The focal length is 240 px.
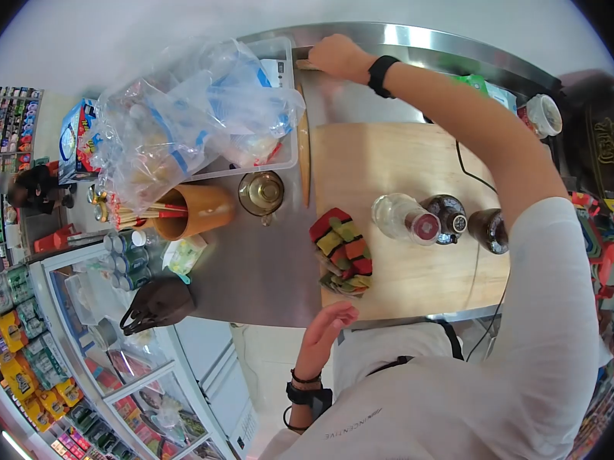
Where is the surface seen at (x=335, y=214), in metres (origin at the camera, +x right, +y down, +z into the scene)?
(0.065, -0.034, 0.535)

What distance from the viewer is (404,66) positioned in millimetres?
222

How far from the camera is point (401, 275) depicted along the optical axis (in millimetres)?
547

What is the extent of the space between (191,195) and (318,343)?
37.7 centimetres

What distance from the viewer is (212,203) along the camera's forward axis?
51.7 cm

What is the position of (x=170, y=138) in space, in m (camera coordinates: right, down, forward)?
(-0.294, -0.202, 0.422)

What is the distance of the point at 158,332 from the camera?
3.051 ft

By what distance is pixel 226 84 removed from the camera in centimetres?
42.2

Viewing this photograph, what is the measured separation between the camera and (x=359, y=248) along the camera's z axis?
52.7 centimetres

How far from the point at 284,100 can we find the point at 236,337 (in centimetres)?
174.2

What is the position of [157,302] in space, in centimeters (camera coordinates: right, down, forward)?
(-44.2, 21.1, 57.0)

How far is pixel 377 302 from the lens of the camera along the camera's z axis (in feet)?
1.914

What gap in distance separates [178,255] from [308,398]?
0.495 metres

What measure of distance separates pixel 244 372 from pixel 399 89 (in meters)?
2.090

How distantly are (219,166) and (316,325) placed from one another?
1.669ft

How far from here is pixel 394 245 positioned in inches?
21.22

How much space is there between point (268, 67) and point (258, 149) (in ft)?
0.701

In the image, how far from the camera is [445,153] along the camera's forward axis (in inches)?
19.45
